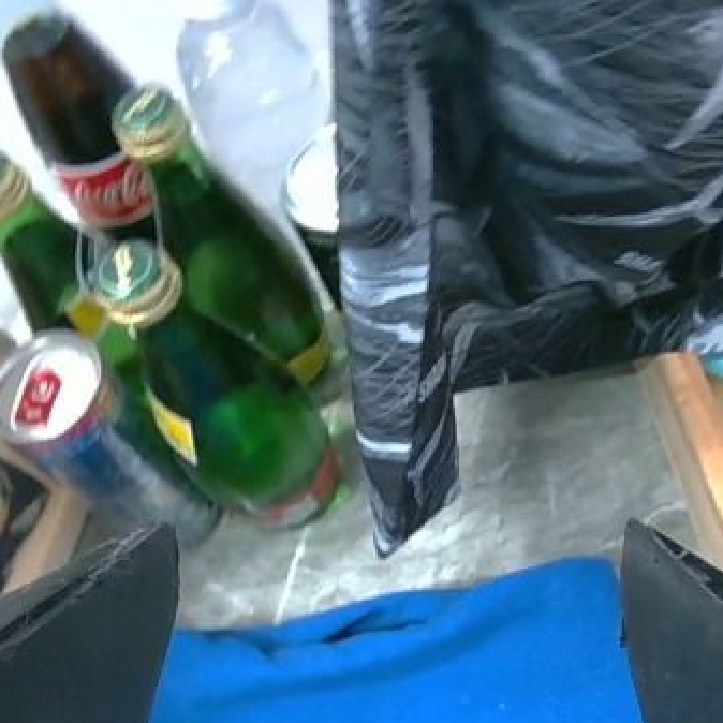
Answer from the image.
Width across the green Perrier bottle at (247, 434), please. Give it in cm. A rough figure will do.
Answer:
The green Perrier bottle at (247, 434): about 5 centimeters.
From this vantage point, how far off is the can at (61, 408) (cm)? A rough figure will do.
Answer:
Roughly 33 centimeters from the viewpoint.
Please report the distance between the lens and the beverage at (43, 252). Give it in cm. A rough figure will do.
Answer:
35 centimeters from the camera.
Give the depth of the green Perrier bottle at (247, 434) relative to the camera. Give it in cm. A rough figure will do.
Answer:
36 centimeters from the camera.
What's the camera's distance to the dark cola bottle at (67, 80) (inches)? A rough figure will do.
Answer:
I'd estimate 14 inches.
